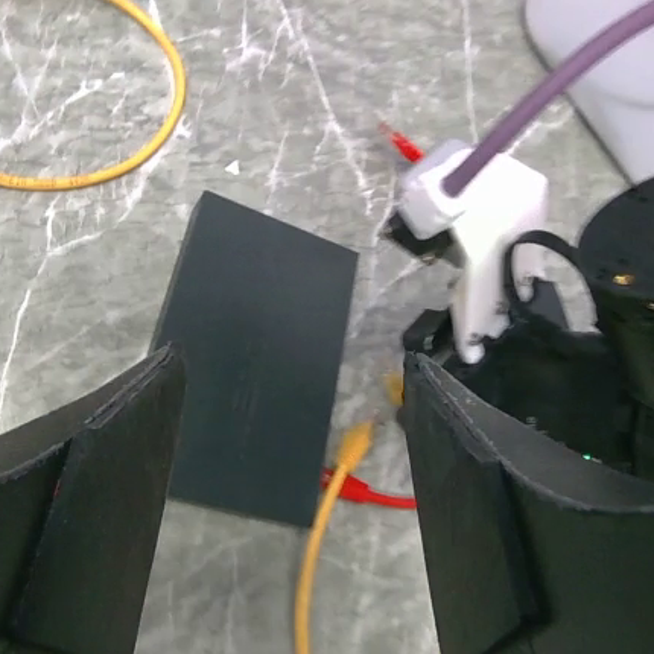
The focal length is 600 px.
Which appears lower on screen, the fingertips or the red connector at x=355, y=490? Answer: the red connector at x=355, y=490
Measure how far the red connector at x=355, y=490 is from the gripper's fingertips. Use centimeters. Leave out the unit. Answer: 19.6
